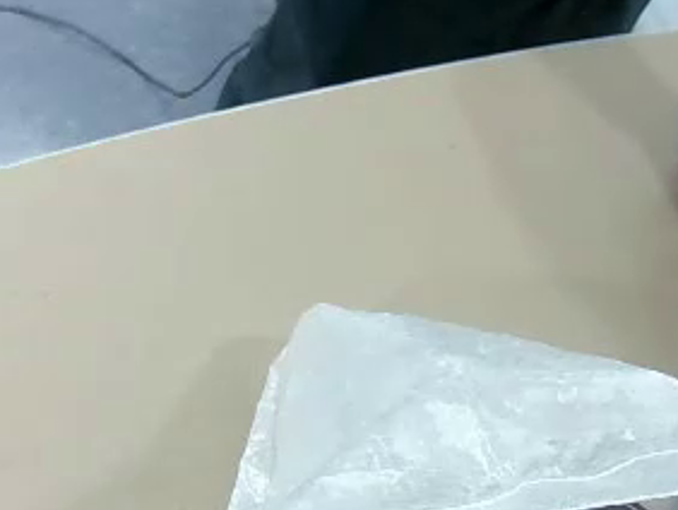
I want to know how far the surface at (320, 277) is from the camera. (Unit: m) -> Around 0.40 meters.
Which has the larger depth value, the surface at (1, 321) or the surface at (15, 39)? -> The surface at (15, 39).
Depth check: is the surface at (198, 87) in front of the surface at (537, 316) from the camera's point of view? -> No.
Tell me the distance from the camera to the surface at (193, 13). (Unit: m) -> Around 1.53 meters.
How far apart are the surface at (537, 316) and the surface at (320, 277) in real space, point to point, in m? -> Around 0.11 meters.
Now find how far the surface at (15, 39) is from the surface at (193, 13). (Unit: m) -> Around 0.32 meters.
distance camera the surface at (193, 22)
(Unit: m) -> Around 1.52 meters.
